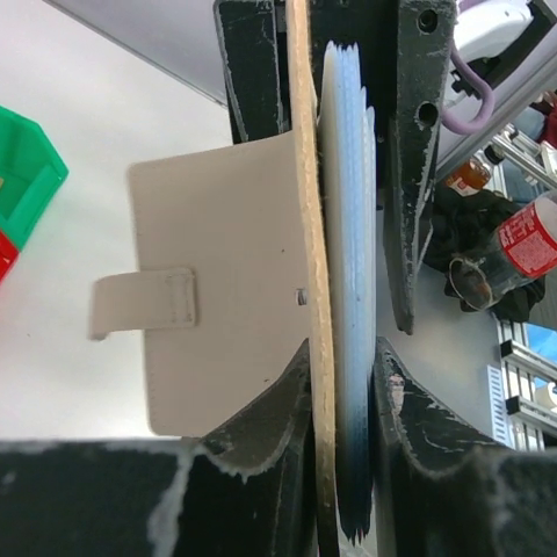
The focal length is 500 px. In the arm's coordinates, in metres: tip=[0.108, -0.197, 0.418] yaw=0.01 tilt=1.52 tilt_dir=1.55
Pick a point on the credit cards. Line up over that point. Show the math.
Credit cards: pixel (349, 209)
Spot straight below the gripper: (95, 539)
Gap right in the image ≈ -0.031 m (as if seen from straight overhead; perspective puts the point's pixel right of the landing spot)
Gap up in the image ≈ -0.004 m
Image right, in the arm's axes = (cos(yaw), sin(yaw)) = (cos(0.01), sin(0.01)) = (1.000, 0.010)
Image up, in the arm's axes = (-sin(yaw), cos(yaw)) = (-0.010, 1.000)
Move = gap right × image right + gap up × image up = -0.031 × (1.000, 0.010) + (-0.004) × (-0.010, 1.000) = (-0.031, -0.004) m
New position = tip + move = (0.108, -0.197) + (-0.031, -0.004) = (0.077, -0.201) m
Length of the move = √((-0.031)² + (-0.004)²) = 0.031 m
Already lined up (within 0.02 m)? 0.031 ≥ 0.02, so no
